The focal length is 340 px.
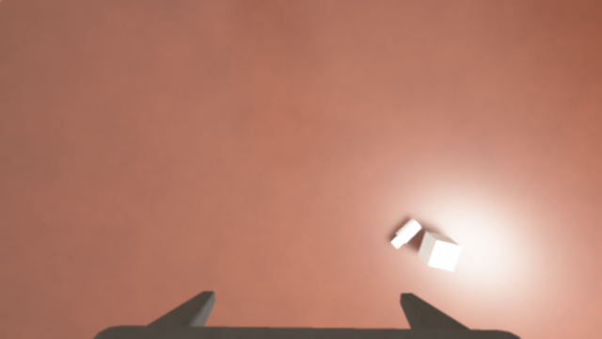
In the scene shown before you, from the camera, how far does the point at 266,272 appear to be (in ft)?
1.392

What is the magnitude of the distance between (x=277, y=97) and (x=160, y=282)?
27.2cm

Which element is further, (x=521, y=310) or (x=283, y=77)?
(x=521, y=310)

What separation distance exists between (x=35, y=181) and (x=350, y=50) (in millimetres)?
396

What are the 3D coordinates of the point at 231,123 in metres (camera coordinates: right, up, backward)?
(-0.080, 0.053, -0.389)

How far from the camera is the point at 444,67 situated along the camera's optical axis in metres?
0.387

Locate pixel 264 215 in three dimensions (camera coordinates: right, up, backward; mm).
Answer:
(-44, -56, -411)

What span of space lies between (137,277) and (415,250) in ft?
1.150

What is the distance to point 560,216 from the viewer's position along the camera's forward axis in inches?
16.78

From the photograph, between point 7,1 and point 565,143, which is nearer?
point 7,1

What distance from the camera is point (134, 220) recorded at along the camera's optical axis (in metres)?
0.405

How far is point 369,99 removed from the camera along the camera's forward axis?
0.390 m

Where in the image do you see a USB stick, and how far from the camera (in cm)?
(405,233), 41.2 cm

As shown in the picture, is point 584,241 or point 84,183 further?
point 584,241

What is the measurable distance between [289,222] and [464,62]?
27.8cm

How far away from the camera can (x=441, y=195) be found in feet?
1.361

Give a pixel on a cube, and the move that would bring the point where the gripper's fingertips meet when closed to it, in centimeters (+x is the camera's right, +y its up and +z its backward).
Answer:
(439,250), offset (16.1, -4.9, -27.3)

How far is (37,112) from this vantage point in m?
0.378

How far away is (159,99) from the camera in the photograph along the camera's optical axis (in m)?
0.381
